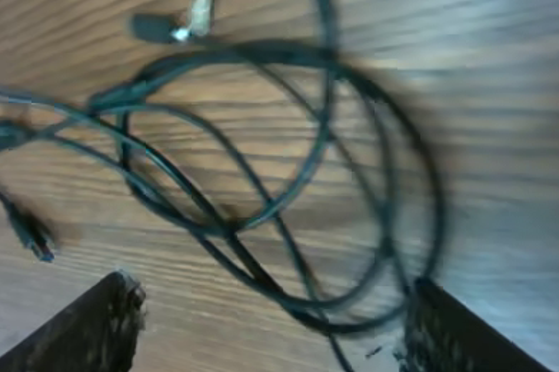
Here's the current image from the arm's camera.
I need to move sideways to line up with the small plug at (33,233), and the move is 15.3 centimeters left.
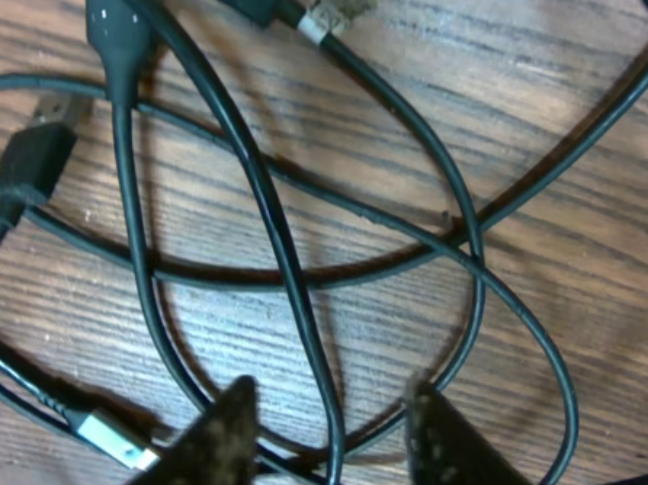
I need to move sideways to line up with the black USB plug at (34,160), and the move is 6.4 centimeters left.
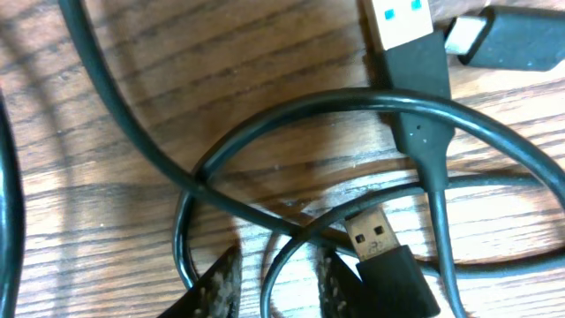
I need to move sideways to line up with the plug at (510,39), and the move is 5.1 centimeters right.
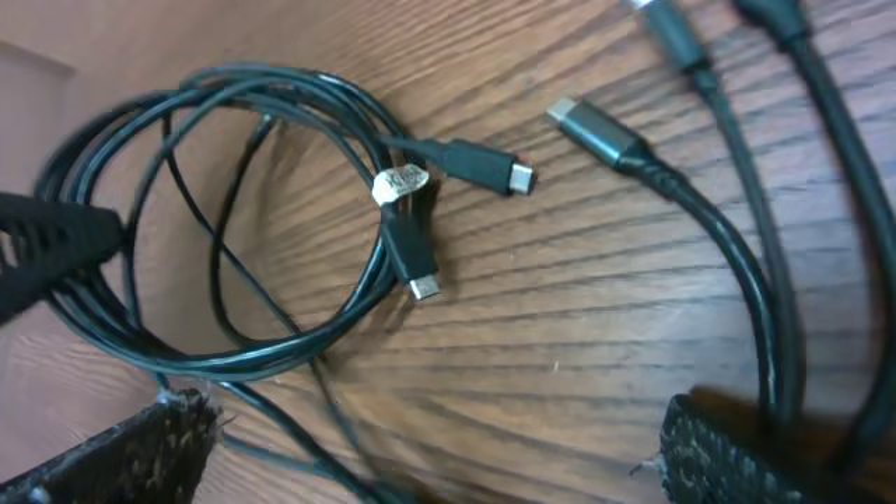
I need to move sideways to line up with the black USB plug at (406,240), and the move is 1.2 centimeters left.
